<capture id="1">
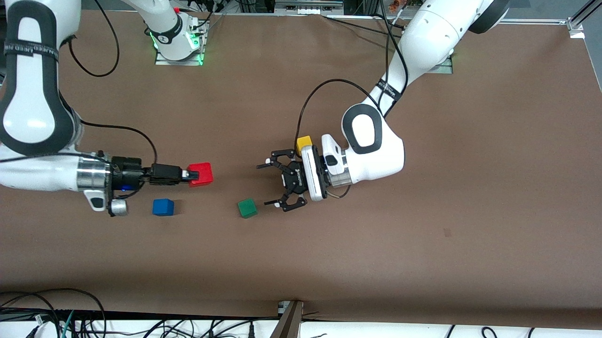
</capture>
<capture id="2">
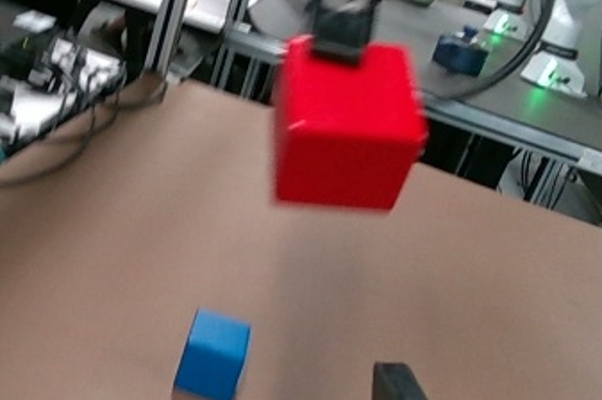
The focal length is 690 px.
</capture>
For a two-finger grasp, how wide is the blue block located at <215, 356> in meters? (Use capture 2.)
That'd be about 0.05 m.
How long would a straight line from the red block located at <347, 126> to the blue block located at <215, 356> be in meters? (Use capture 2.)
Close to 0.29 m.
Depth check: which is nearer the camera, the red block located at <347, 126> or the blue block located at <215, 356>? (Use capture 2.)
The nearer one is the red block.
